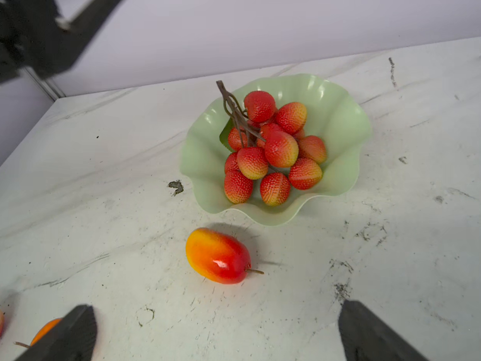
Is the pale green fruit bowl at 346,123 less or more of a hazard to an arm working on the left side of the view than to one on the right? less
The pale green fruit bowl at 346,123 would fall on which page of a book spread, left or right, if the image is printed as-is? right
